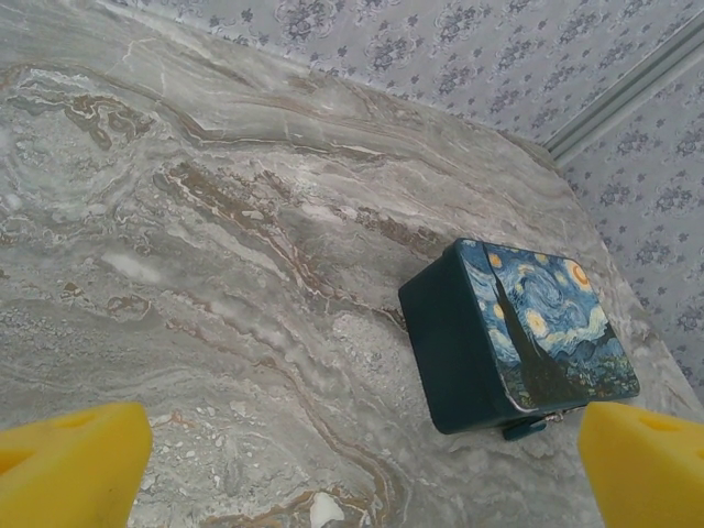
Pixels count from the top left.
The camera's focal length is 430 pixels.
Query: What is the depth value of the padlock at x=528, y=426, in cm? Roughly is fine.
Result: Approximately 33 cm.
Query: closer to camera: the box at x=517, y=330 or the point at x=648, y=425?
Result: That would be the point at x=648, y=425.
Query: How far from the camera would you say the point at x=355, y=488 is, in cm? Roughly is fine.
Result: Maybe 26 cm.
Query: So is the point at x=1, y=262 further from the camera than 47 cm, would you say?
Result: no
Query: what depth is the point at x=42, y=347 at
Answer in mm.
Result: That's 211 mm.
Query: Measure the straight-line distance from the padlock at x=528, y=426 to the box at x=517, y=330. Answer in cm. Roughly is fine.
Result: Around 9 cm.
